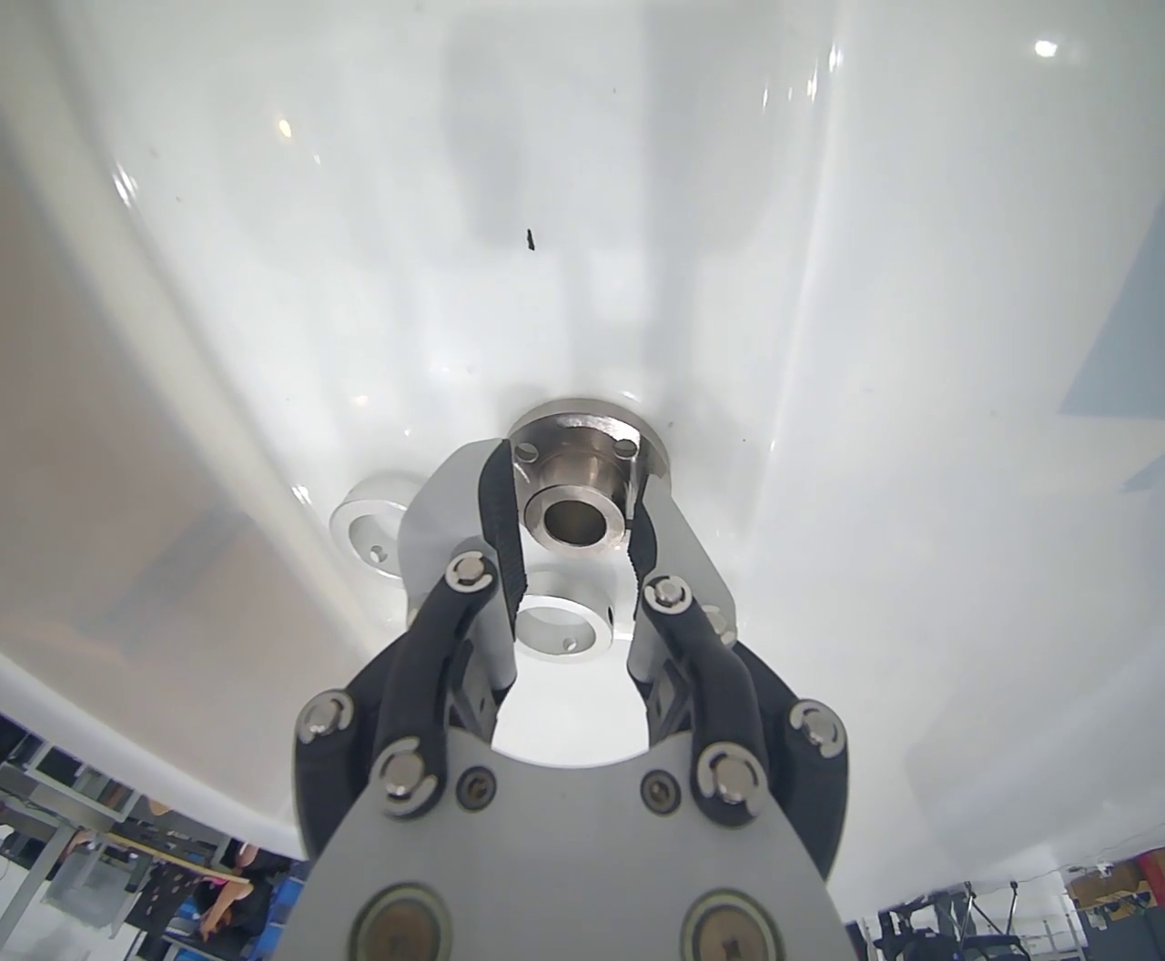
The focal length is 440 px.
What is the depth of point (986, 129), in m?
0.08
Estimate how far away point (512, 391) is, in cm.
13.0
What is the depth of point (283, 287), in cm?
11.8
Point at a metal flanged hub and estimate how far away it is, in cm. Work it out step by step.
Location: (584, 459)
Opposite edges: (581, 400), (602, 551)
Size in pixels = √((602 - 581)² + (551 - 400)²) = 152 px
Real size ≈ 4.7 cm
Distance from the camera = focal length × real size / size in pixels = 440 × 4.7 / 152 = 13.6 cm
